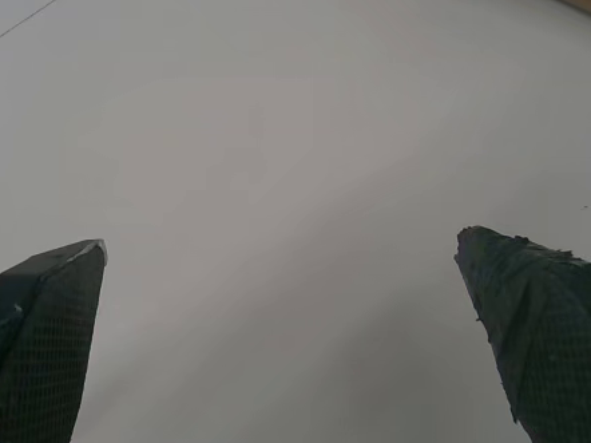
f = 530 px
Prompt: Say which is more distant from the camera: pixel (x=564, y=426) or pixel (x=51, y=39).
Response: pixel (x=51, y=39)

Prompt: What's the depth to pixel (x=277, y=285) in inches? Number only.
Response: 6.5

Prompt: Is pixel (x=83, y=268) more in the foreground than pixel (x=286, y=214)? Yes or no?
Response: Yes.

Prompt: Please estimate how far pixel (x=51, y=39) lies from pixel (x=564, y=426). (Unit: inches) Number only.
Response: 10.2

